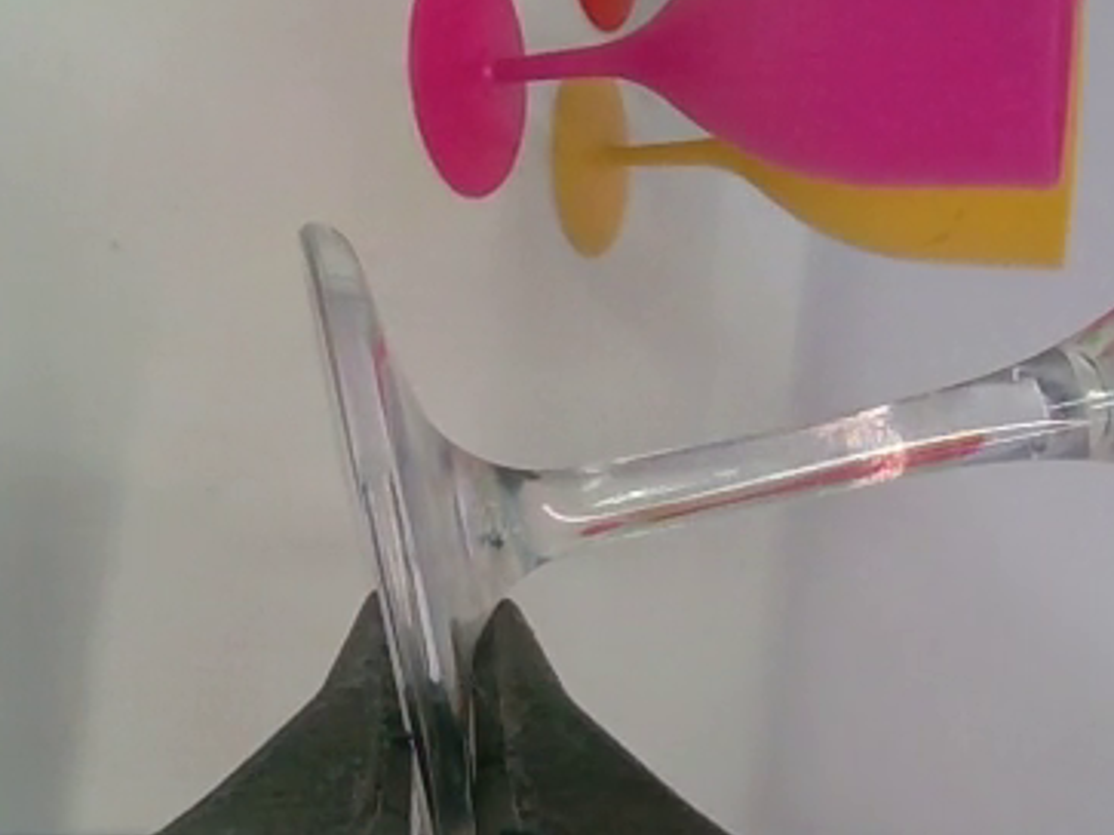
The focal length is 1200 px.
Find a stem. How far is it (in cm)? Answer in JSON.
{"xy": [1026, 409], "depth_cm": 13.3}
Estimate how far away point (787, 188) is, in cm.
40.4
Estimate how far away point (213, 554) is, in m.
0.280
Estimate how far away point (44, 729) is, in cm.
23.9
